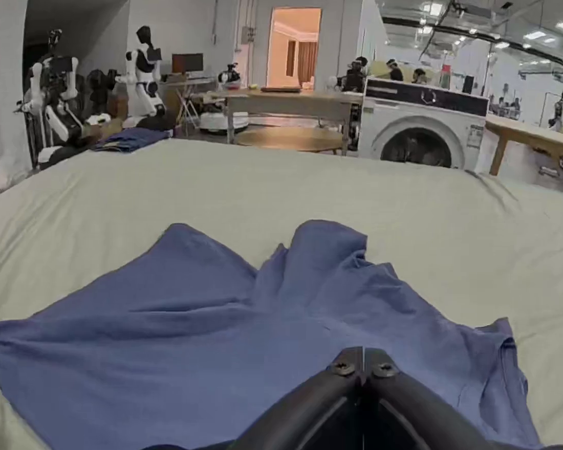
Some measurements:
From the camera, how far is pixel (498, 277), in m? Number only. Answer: 0.351
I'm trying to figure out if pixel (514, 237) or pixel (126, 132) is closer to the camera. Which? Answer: pixel (514, 237)
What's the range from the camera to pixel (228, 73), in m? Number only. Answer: 3.501
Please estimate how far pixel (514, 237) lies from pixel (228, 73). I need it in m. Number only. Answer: 3.837
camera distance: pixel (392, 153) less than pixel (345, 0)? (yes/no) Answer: Yes.
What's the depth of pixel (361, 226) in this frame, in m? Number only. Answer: 0.510
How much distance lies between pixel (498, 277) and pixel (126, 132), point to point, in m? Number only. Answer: 1.363
